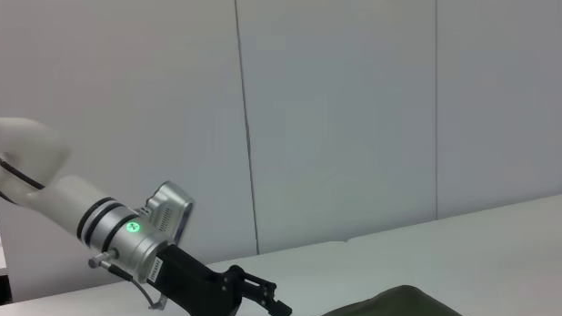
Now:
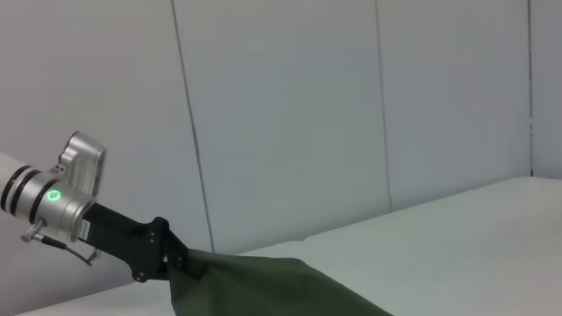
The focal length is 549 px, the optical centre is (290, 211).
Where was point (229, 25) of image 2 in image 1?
[287, 27]
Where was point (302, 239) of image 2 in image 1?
[345, 240]
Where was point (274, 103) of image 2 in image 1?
[325, 105]
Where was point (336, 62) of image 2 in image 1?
[390, 66]
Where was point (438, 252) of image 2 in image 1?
[485, 263]
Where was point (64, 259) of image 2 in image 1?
hidden
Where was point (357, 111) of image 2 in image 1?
[408, 116]
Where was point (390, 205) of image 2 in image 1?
[436, 212]
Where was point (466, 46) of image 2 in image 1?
[524, 55]
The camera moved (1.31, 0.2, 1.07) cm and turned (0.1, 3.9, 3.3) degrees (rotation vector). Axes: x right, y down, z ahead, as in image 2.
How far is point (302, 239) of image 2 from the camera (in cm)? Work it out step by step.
Match in image 1: (345, 240)
Lens distortion: small
Without the rotation = (345, 240) rotated by (-0.1, -3.9, -3.3) degrees = (309, 239)
Parallax in x = 309 - 302 = 7 px, too small to triangulate
Estimated depth ≈ 104.3 cm
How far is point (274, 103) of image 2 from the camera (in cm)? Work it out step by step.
Match in image 1: (325, 105)
Lens distortion: small
Without the rotation = (325, 105) rotated by (-0.1, -3.9, -3.3) degrees = (281, 105)
Parallax in x = 281 - 274 = 7 px, too small to triangulate
Estimated depth ≈ 95.8 cm
